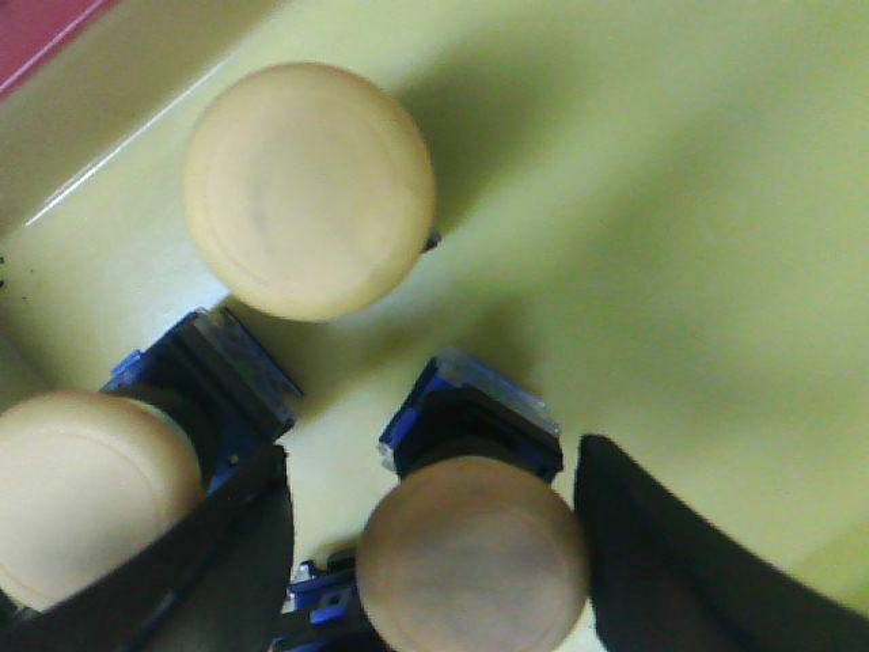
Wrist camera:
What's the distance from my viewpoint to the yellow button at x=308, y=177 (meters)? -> Roughly 0.099 m from the viewpoint.
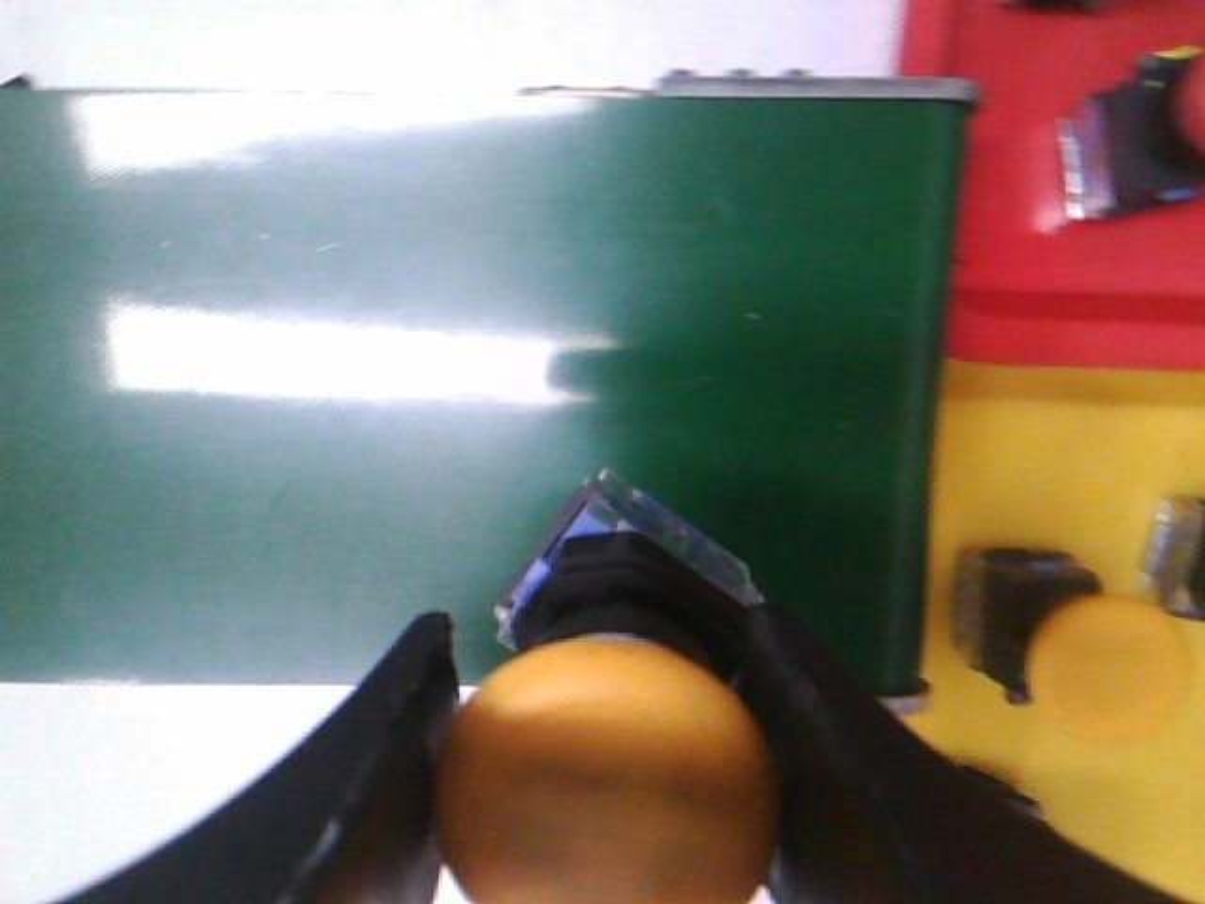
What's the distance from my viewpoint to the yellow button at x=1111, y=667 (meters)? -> Roughly 0.228 m from the viewpoint.
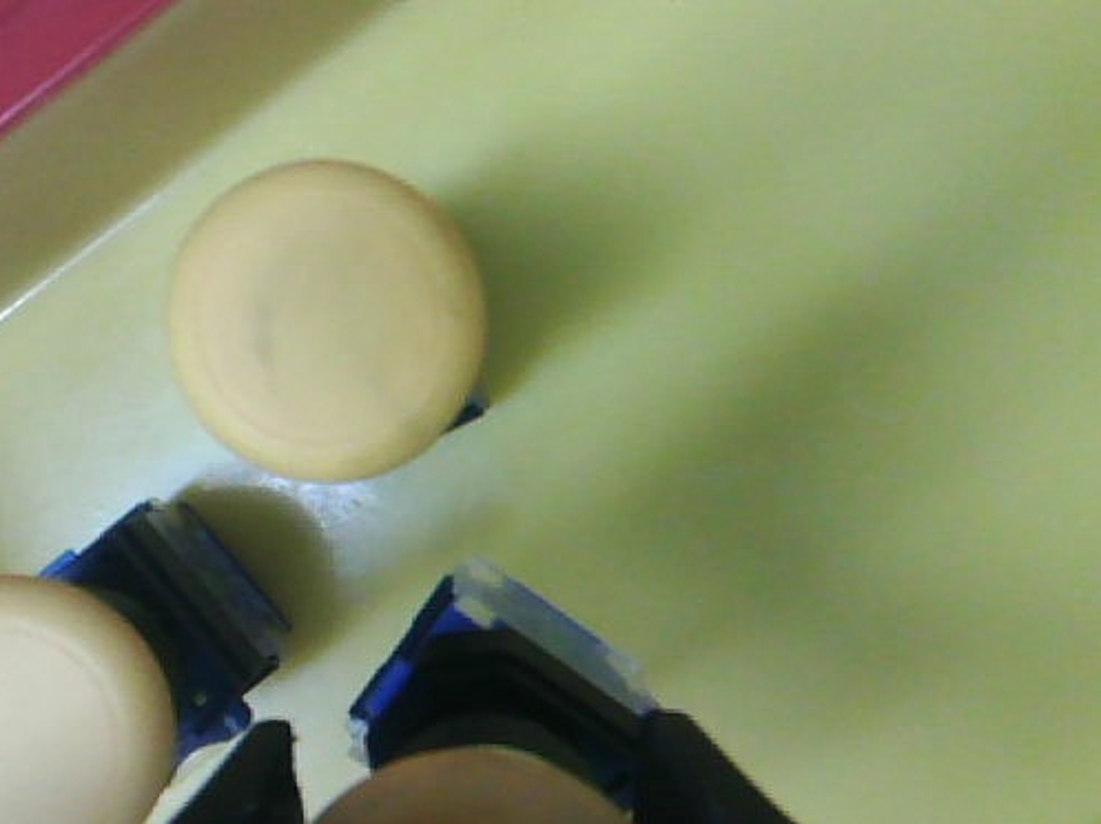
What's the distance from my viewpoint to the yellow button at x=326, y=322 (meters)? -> Roughly 0.129 m from the viewpoint.
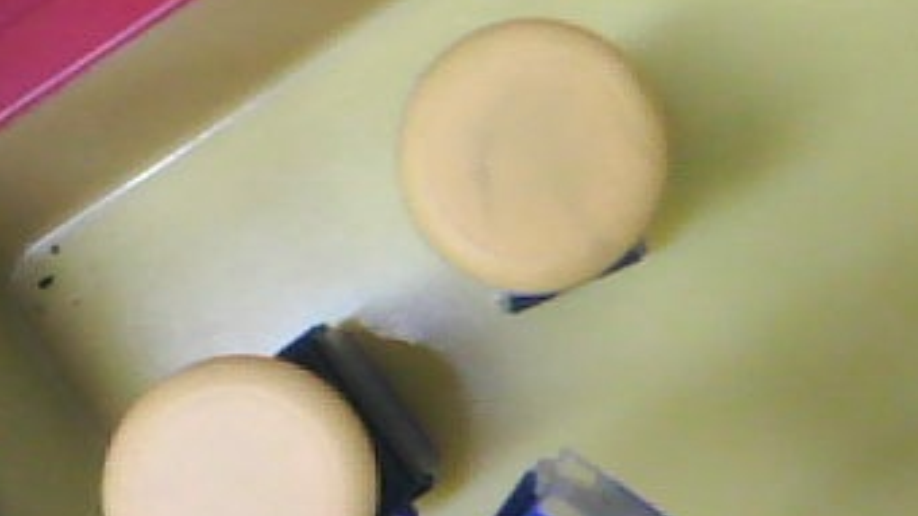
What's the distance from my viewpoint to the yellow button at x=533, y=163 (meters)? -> Roughly 0.186 m from the viewpoint.
